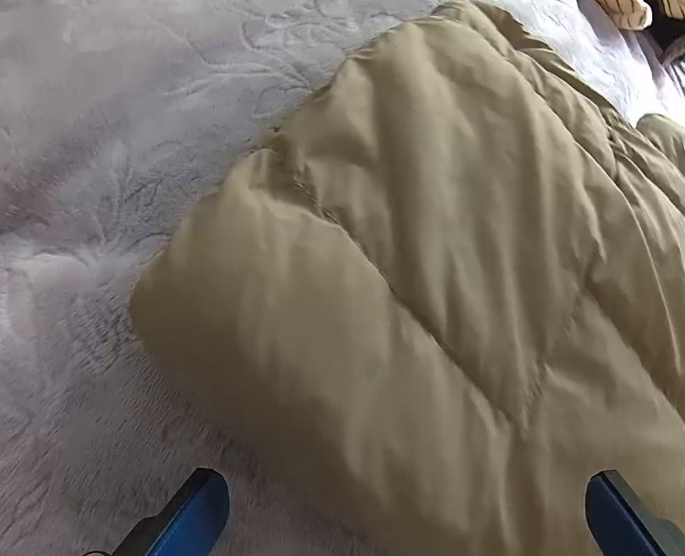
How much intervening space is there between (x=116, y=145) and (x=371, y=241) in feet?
0.340

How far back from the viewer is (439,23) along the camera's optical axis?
14.8 cm

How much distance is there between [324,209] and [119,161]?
84mm

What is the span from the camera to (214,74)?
16.5 cm

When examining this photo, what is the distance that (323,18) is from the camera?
0.203 m

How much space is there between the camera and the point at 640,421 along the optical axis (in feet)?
0.411

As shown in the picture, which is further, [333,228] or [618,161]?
[618,161]

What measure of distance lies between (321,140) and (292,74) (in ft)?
0.277

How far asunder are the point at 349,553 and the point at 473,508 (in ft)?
0.162

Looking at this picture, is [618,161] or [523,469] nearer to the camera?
[523,469]

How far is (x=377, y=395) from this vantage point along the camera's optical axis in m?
0.106

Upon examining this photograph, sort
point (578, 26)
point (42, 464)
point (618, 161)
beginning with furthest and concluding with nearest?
point (578, 26) → point (618, 161) → point (42, 464)

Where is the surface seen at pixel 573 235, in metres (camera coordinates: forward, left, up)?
(0.132, -0.078, 0.017)

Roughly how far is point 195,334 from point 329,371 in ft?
0.112

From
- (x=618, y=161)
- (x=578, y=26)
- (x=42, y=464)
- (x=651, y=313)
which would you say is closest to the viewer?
(x=42, y=464)

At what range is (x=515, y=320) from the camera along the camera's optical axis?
0.123m

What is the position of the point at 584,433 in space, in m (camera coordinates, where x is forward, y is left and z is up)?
(0.120, -0.080, -0.050)

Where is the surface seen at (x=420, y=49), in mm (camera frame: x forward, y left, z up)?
(137, -24, 82)

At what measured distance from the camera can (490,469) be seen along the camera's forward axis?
111 mm

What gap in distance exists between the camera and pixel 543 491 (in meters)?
0.113

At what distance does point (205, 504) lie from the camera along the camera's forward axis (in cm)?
9.1

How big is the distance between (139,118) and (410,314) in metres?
0.126

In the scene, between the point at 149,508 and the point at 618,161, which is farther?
the point at 618,161
